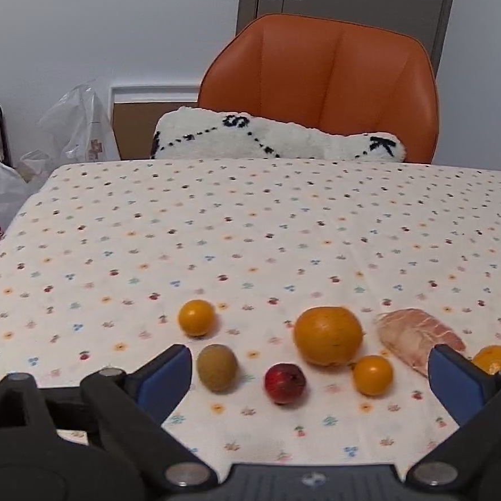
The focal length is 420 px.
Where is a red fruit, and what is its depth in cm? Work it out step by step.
Position in the image: (286, 383)
Edge pixels: (263, 384), (307, 384)
Size in pixels = 307 - 263 = 44 px
Actual size ~ 2.5 cm
Distance = focal length * actual size / size in pixels = 420 * 2.5 / 44 = 23.9 cm
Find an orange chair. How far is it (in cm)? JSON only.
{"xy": [322, 81], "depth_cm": 82.1}
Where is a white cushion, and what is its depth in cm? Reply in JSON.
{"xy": [277, 138], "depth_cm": 75.5}
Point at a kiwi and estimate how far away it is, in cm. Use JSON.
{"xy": [217, 368], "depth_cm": 23.4}
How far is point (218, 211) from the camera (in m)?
0.41
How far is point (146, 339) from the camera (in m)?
0.26
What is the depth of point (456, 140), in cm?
163.2
